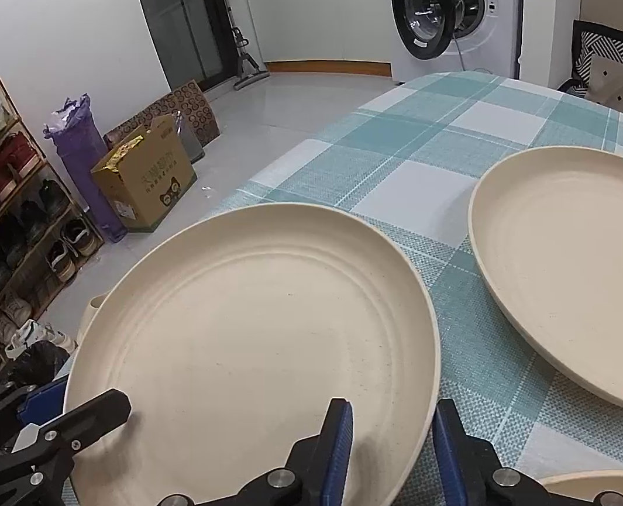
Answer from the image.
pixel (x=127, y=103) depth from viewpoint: 1.4 metres.
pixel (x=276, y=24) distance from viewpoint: 2.0 metres.
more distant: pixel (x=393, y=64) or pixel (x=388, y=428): Pixel (x=393, y=64).
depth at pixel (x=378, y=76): 1.8 metres.
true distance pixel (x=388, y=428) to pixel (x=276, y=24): 2.5 metres.
